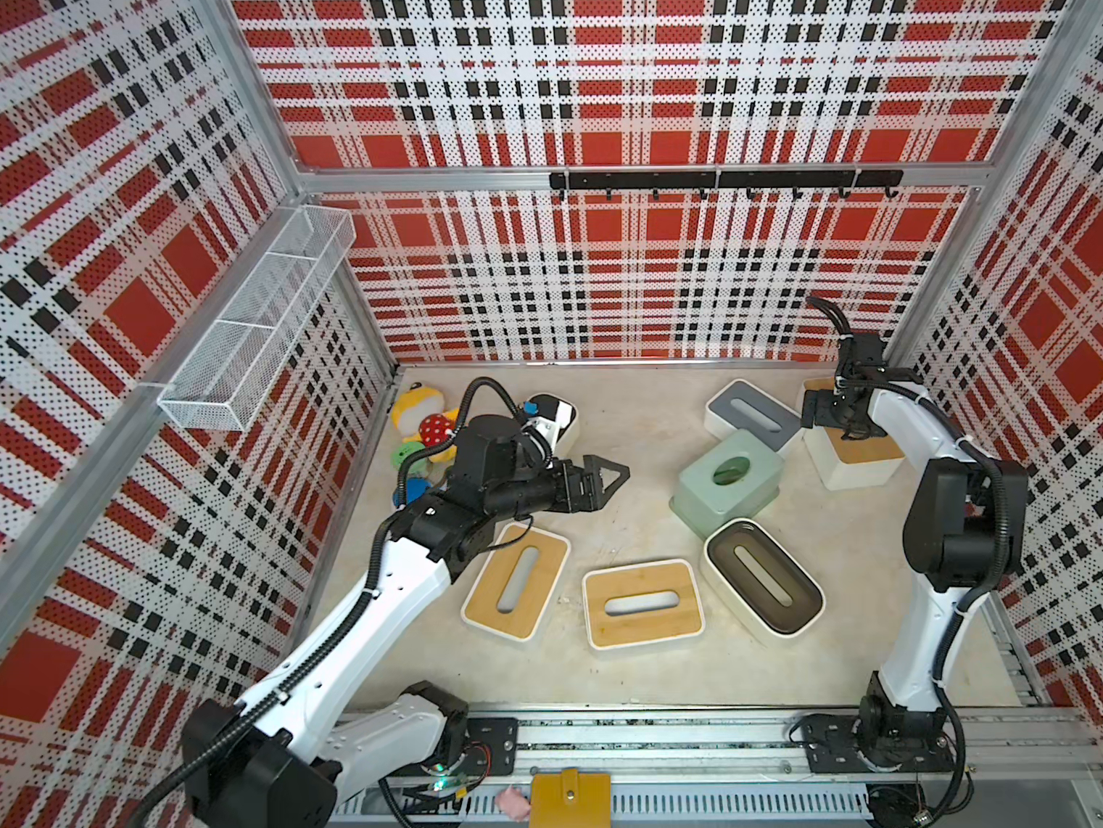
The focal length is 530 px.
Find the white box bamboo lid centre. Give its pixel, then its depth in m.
(657, 601), 0.873 m
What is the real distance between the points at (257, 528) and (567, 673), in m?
0.535
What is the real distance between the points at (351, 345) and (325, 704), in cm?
88.0
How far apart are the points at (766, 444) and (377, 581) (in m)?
0.702
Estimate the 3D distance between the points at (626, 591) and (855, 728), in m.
0.371
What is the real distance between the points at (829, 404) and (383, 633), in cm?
74.8
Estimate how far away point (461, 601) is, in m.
0.829
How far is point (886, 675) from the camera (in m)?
0.664
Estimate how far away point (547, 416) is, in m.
0.660
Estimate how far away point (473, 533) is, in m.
0.533
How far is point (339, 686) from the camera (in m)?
0.428
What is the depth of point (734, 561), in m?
0.865
